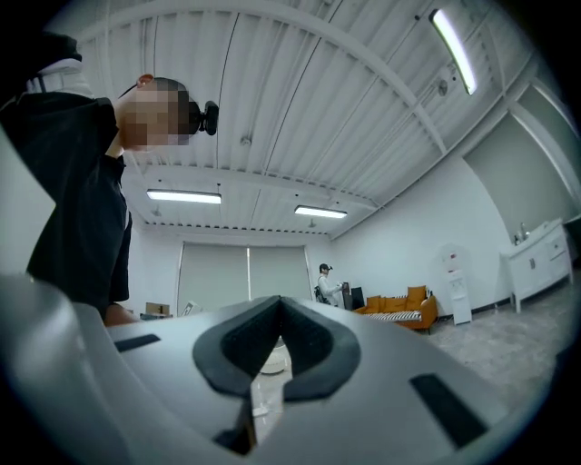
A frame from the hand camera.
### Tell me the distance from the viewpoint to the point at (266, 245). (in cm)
That's 375.5 cm.

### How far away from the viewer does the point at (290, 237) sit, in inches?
Somewhere near 156.8 in.

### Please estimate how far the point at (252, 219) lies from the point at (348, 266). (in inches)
About 119.4 in.

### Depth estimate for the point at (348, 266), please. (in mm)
That's 3766 mm.

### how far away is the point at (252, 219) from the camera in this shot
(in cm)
315.2 cm, roughly.

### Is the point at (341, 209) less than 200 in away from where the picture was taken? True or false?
True

